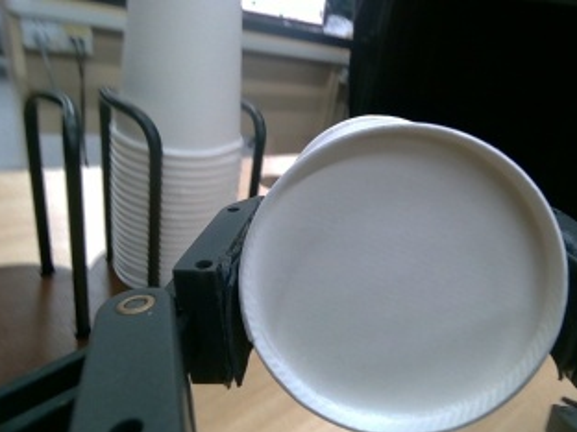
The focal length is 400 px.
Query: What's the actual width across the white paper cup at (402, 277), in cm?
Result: 6.1 centimeters
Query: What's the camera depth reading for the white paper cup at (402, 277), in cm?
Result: 7.9 centimeters
